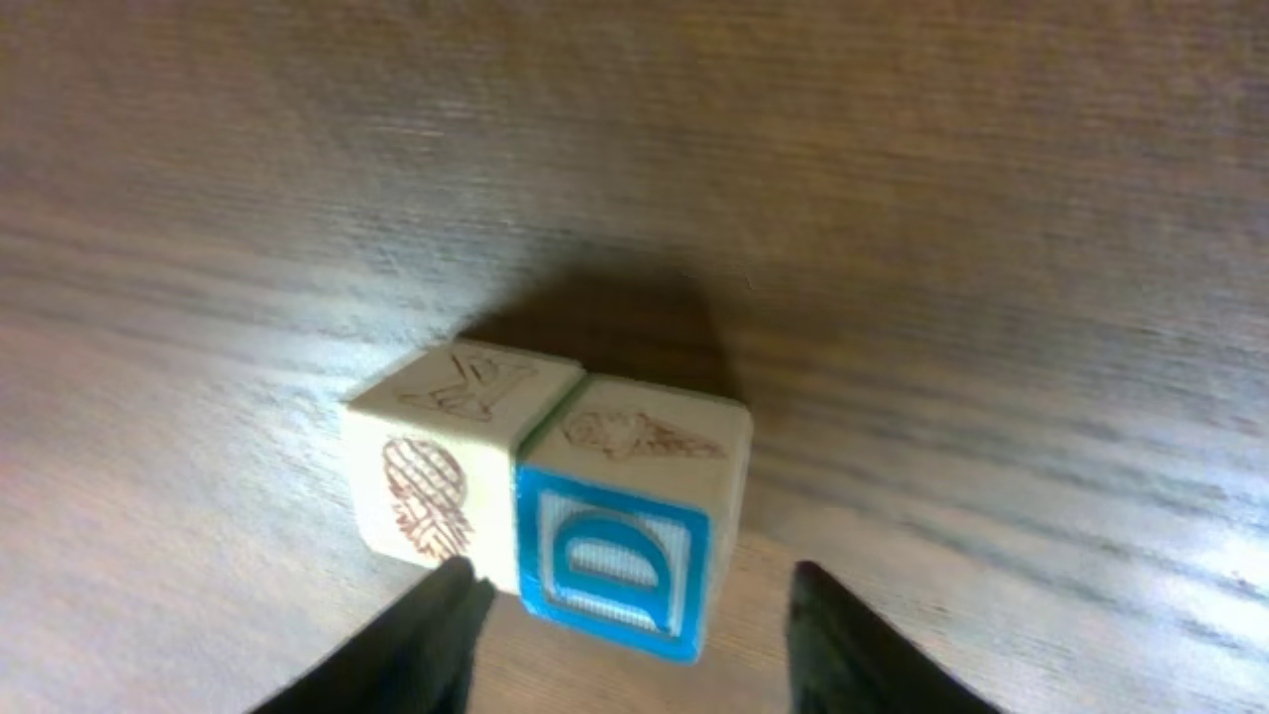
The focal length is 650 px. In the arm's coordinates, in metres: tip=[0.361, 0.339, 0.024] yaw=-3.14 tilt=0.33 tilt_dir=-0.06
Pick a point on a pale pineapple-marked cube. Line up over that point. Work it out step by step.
Pale pineapple-marked cube: pixel (439, 425)
Where the gripper would land: (627, 591)
Offset right in the image ≈ -0.030 m
Offset up in the image ≈ 0.022 m
Image right, in the arm's axes = (cos(yaw), sin(yaw)) = (cos(-3.14), sin(-3.14)) = (-1.000, -0.002)
Image up, in the arm's axes = (-sin(yaw), cos(yaw)) = (0.002, -1.000)
Move = offset right · image right + offset up · image up = -0.030 · (-1.000, -0.002) + 0.022 · (0.002, -1.000) = (0.030, -0.022) m
Target = tip + move = (0.361, 0.339) + (0.030, -0.022) = (0.391, 0.317) m
Distance to move = √(0.030² + (-0.022)²) = 0.037 m
Lined up already (within 0.02 m)? 0.037 ≥ 0.02, so no
